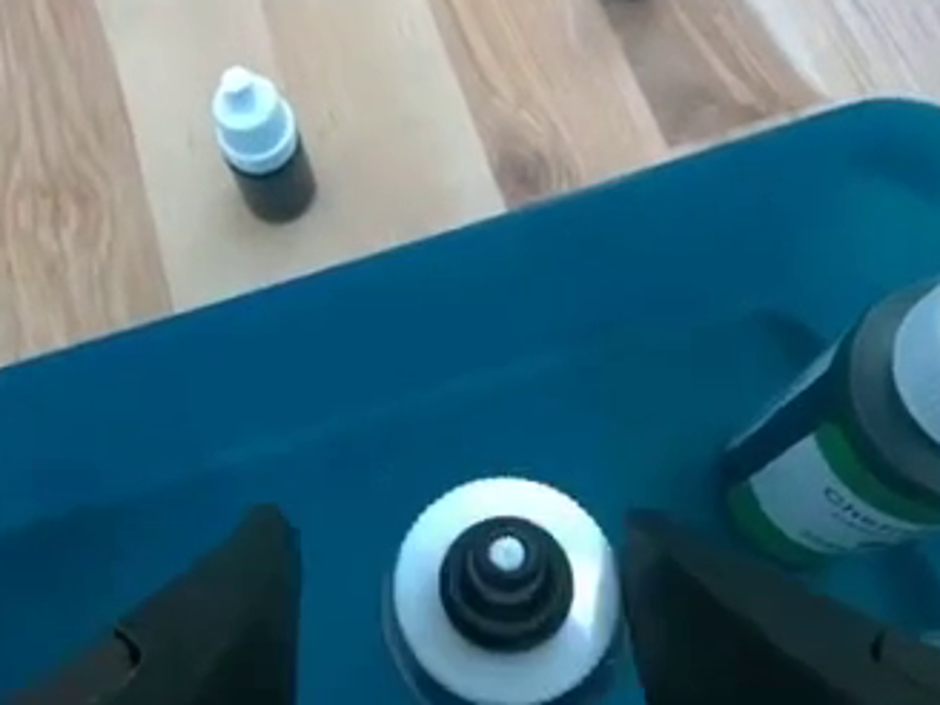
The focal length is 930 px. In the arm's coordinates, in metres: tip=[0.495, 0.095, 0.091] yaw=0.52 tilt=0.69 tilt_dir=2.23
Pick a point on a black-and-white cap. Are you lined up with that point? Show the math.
Black-and-white cap: pixel (505, 591)
Spot straight below the gripper: (463, 543)
Error right in the picture ~ 0.005 m
Error up in the picture ~ -0.006 m
Picture right, in the arm's axes = (cos(yaw), sin(yaw)) = (cos(0.52), sin(0.52)) = (0.868, 0.497)
Picture up, in the arm's axes = (-sin(yaw), cos(yaw)) = (-0.497, 0.868)
Move = error right * picture right + error up * picture up = 0.005 * (0.868, 0.497) + (-0.006) * (-0.497, 0.868) = (0.007, -0.003) m
Target = tip + move = (0.495, 0.095) + (0.007, -0.003) = (0.502, 0.092) m
Distance to move = sqrt(0.007**2 + (-0.003)**2) = 0.008 m
Lined up (within 0.02 m)? 0.008 < 0.02, so yes
